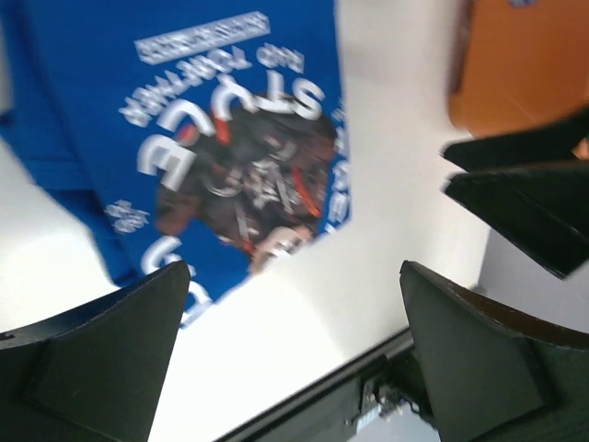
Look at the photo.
Prompt: depth of the spot at pixel (x=537, y=343)
(a) 125 millimetres
(b) 65 millimetres
Response: (b)

Prompt: Now determine: the spot at pixel (x=505, y=245) or the spot at pixel (x=355, y=227), which is farther from the camera?
(a) the spot at pixel (x=505, y=245)
(b) the spot at pixel (x=355, y=227)
Response: (a)

Prompt: Along the viewing direction, how far away is the spot at pixel (x=198, y=256)?
(a) 285 millimetres
(b) 143 millimetres
Response: (a)

Prompt: Relative to the camera, is the spot at pixel (x=475, y=194) nearer than the spot at pixel (x=275, y=71)?
(a) Yes
(b) No
Response: (a)

Prompt: Depth reading at the spot at pixel (x=432, y=361)?
(a) 234 millimetres
(b) 115 millimetres
Response: (b)

